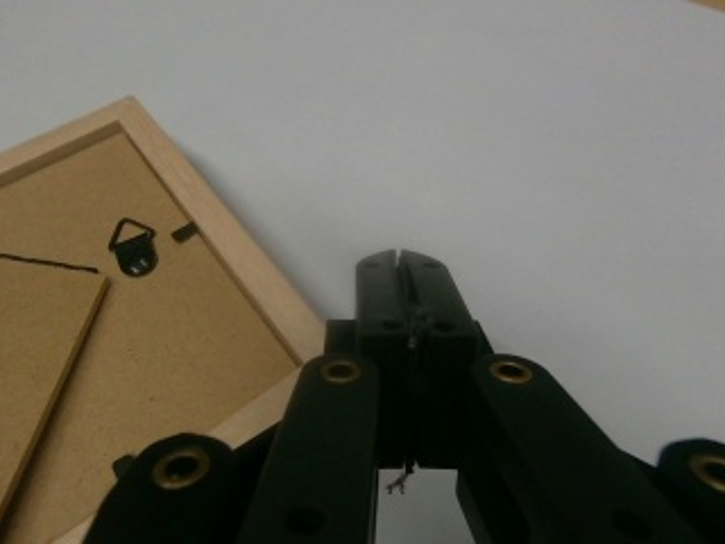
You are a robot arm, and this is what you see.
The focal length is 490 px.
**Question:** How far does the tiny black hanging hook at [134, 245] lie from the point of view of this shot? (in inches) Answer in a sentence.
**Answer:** The tiny black hanging hook at [134, 245] lies at roughly 5.0 inches from the camera.

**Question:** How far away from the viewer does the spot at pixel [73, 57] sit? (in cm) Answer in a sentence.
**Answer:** The depth of the spot at pixel [73, 57] is 21.4 centimeters.

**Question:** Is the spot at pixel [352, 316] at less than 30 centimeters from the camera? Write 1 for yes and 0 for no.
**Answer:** 1

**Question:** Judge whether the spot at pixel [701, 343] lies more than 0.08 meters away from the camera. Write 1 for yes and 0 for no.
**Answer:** 1

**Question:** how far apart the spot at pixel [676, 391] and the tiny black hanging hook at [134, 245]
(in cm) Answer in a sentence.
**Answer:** The vector from the spot at pixel [676, 391] to the tiny black hanging hook at [134, 245] has a length of 15.1 centimeters.

